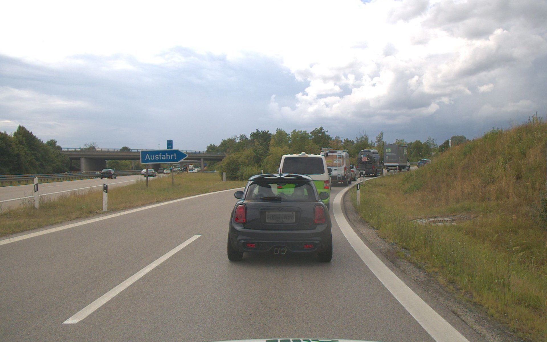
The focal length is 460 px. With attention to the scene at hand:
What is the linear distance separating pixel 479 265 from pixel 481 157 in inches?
555

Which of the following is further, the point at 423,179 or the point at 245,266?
the point at 423,179

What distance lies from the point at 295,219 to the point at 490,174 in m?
11.7

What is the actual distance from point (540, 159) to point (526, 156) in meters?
1.06

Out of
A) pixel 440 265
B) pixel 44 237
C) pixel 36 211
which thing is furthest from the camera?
pixel 36 211

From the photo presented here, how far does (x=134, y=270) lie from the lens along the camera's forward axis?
6987 millimetres

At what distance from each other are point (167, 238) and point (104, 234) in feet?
5.61

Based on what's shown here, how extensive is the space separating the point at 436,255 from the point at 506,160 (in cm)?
1096

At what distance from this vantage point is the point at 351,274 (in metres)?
6.83

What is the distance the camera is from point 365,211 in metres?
15.4

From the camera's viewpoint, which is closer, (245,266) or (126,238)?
(245,266)

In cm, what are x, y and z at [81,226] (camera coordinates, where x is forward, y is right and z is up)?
(1165, -497, -141)

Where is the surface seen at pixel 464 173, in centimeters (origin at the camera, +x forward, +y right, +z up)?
(1998, 811, -24)

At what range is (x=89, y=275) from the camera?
6607 mm

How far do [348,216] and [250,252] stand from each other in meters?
7.90

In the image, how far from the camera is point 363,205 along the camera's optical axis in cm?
1702

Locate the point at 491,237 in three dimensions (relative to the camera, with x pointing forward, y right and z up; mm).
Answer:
(10684, 4965, -1526)

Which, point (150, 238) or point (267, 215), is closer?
point (267, 215)

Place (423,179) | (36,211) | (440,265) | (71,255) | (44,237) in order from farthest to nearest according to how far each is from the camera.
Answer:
(423,179) → (36,211) → (44,237) → (71,255) → (440,265)

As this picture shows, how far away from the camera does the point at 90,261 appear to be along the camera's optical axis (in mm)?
7546

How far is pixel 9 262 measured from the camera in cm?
738

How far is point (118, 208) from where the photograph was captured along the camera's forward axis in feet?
53.2

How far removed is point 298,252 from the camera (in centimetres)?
716
